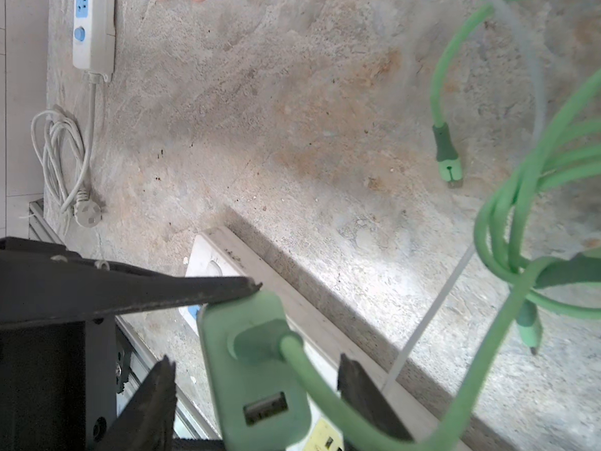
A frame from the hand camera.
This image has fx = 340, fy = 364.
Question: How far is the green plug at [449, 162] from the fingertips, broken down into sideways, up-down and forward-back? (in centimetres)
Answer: 9.9 cm right / 1.9 cm up / 9.5 cm forward

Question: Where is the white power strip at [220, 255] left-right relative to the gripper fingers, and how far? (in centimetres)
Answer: 2.3 cm left

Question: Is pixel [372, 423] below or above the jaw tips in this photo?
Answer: below

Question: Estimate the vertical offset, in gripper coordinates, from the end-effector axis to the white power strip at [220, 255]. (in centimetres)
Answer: 6.9 cm down

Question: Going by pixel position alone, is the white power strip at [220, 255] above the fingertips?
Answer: yes

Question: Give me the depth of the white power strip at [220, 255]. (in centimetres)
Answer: 25.0 cm

